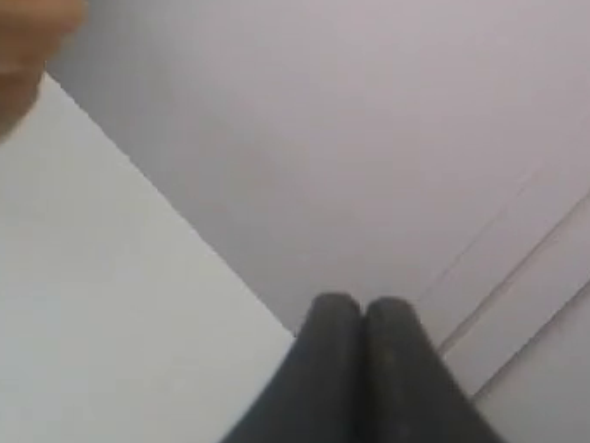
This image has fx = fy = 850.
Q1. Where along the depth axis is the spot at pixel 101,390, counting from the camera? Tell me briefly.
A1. I'd say 18.3 inches.

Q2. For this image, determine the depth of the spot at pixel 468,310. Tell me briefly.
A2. 39.6 inches, roughly.

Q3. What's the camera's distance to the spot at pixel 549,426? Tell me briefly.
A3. It's roughly 38.6 inches from the lens.

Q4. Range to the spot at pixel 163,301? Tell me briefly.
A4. Close to 21.8 inches.

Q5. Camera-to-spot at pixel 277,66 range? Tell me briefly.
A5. 42.4 inches or so.

